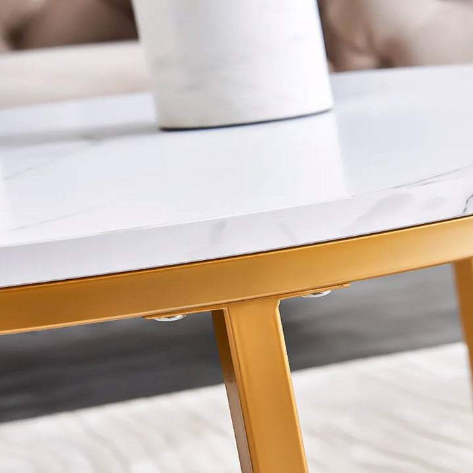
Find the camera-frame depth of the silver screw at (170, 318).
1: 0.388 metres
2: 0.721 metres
1
